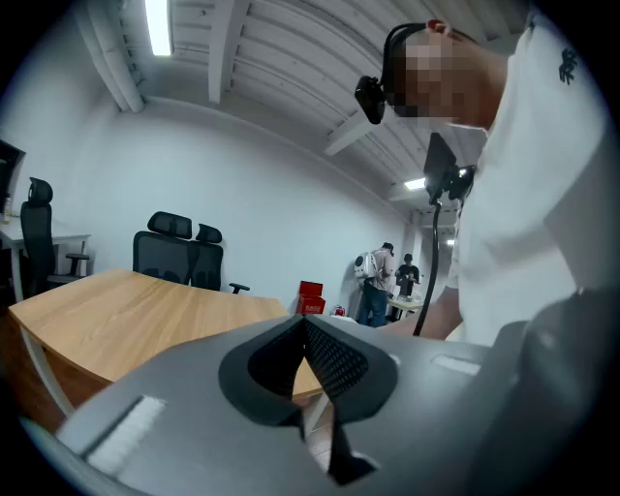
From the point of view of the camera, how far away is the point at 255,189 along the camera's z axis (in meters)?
1.35

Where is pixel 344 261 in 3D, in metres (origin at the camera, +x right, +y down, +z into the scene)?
(0.474, 0.199, 1.928)

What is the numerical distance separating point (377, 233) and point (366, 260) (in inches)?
26.03

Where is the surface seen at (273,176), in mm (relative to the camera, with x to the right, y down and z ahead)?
(-367, -721, 1410)

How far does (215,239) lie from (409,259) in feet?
8.92

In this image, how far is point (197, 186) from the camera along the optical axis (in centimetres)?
109.6

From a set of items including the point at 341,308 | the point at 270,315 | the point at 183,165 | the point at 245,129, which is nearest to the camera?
the point at 270,315

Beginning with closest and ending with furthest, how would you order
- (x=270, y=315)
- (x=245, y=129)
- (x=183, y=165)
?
(x=270, y=315) < (x=183, y=165) < (x=245, y=129)

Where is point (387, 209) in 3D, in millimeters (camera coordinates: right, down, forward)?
(1319, -622, 2272)

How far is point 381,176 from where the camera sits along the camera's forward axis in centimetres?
199.4

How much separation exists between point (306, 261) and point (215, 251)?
95.5cm

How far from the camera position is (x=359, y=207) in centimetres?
197.6

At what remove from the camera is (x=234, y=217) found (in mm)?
1289

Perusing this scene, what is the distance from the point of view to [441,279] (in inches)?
106.83

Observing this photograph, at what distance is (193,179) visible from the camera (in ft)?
3.51

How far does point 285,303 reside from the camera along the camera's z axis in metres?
1.60

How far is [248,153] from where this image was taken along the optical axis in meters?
1.26

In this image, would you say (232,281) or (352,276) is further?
(352,276)

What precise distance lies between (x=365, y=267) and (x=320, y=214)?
0.87 meters

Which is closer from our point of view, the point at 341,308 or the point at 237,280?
the point at 237,280

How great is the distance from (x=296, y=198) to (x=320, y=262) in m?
0.79

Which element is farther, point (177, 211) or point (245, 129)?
point (245, 129)

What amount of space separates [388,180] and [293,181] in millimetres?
1551
